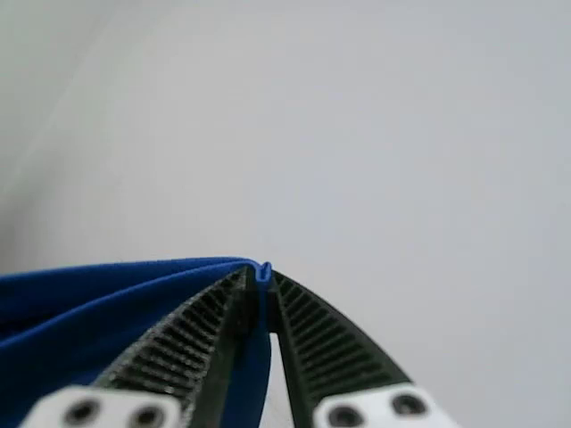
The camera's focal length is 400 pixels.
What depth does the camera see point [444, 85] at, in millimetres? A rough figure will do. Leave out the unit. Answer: 397
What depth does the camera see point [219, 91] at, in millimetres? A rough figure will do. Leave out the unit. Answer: 523
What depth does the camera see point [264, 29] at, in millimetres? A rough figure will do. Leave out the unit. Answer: 517
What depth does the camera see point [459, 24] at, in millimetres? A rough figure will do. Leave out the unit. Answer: 407
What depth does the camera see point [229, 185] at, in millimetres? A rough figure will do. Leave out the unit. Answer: 476
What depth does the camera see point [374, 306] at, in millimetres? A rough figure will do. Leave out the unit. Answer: 367
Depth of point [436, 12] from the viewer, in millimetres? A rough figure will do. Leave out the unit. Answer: 421
